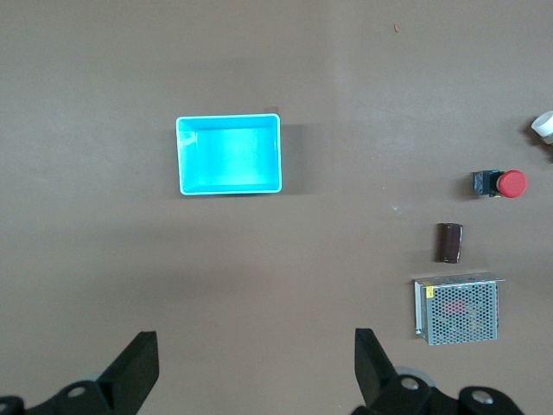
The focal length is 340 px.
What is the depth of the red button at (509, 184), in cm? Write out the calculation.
Physical span ~ 4.0 cm
Opposite edges: (497, 184), (526, 184)
Apparent span = 526 - 497 = 29 px
Distance = focal length * physical span / apparent span = 340 * 4.0 / 29 = 46.9 cm
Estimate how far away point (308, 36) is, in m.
0.51
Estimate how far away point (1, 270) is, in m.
0.56
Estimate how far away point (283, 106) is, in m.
0.52
